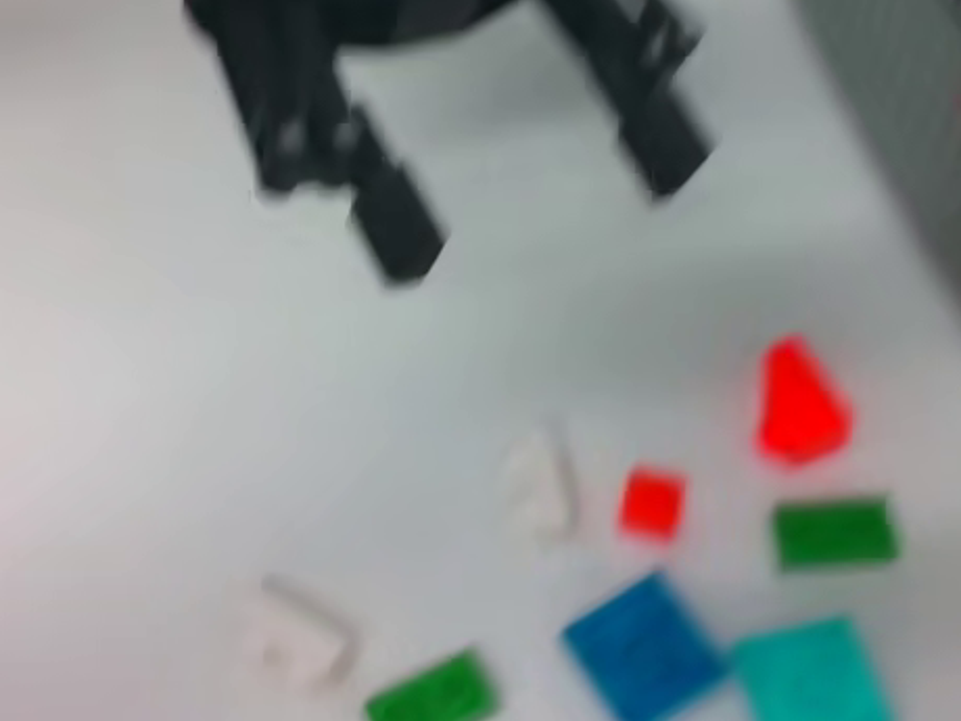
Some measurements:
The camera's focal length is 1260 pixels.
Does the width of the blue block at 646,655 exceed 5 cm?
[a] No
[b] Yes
[a] No
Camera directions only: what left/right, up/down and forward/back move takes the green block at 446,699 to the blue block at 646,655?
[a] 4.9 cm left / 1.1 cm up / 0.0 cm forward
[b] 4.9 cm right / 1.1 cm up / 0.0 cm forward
[b] 4.9 cm right / 1.1 cm up / 0.0 cm forward
